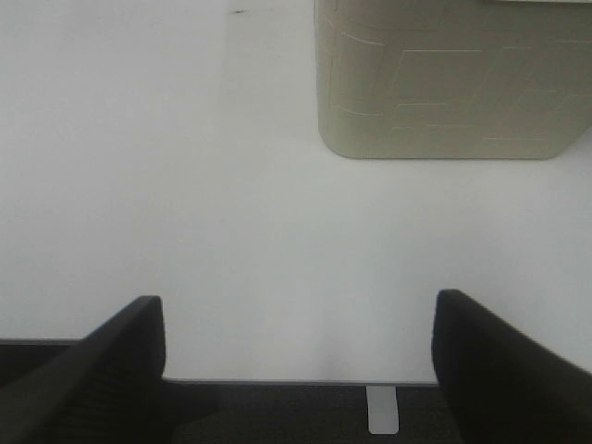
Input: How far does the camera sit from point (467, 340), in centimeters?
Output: 10.1
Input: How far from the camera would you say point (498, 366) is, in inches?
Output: 3.5
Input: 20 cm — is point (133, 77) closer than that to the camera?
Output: No
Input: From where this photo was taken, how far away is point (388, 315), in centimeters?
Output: 32.5
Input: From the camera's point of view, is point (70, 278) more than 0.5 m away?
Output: No
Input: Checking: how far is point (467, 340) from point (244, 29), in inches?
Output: 16.1
